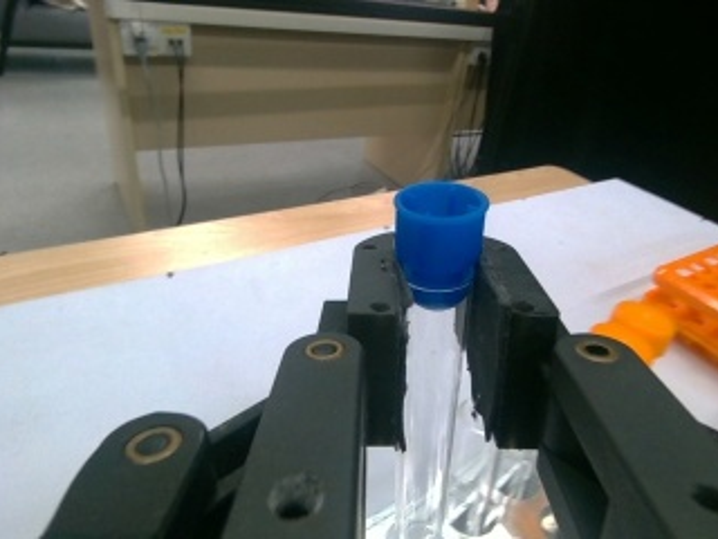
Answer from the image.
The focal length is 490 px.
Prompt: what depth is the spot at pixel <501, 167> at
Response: 1.549 meters

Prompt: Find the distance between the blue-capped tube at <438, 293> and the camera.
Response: 0.096 meters

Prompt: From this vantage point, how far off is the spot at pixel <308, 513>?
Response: 0.048 meters

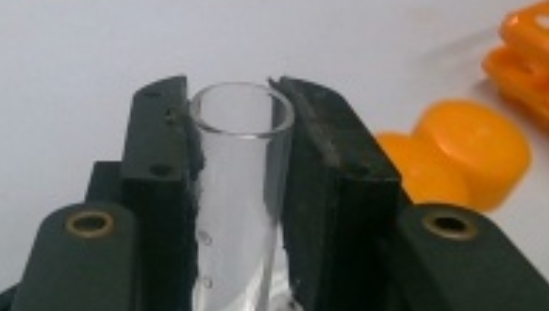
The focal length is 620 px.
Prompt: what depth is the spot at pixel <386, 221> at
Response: 0.084 meters

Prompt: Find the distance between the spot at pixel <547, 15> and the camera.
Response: 0.348 meters

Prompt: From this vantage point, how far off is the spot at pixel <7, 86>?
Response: 0.284 meters

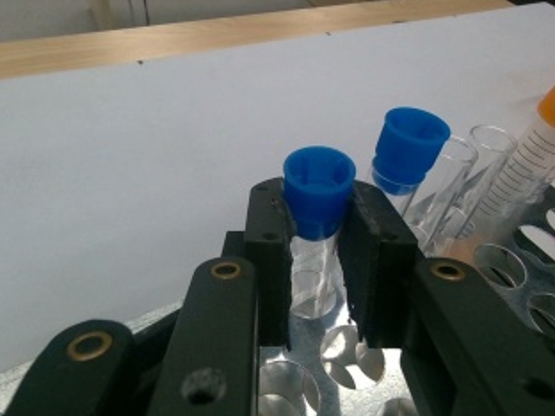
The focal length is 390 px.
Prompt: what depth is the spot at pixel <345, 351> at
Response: 0.096 meters

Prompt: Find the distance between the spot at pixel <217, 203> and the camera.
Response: 0.240 meters

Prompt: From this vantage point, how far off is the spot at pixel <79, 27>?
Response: 1.712 meters

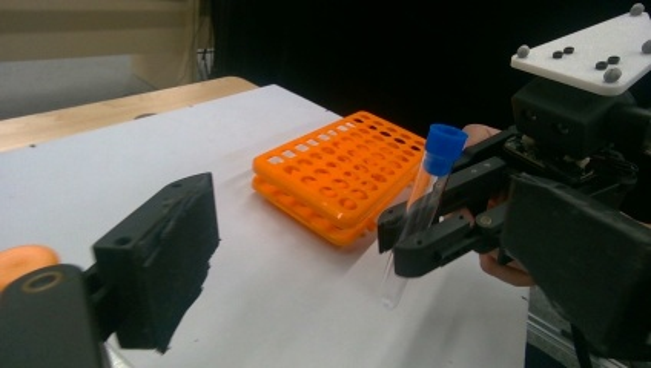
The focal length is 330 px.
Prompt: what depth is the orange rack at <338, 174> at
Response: 0.348 meters

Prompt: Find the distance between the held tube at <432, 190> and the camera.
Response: 0.159 meters

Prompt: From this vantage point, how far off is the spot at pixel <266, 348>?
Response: 0.234 meters

